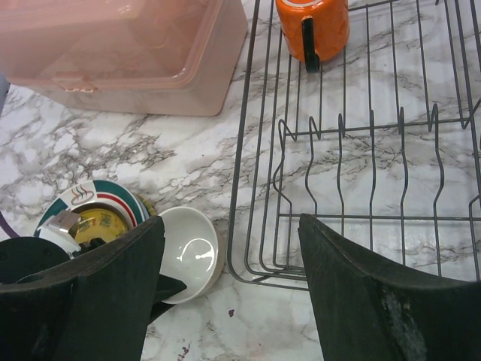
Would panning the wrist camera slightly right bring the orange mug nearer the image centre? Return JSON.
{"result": "yes"}
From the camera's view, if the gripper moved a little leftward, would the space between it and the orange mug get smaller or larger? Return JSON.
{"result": "larger"}
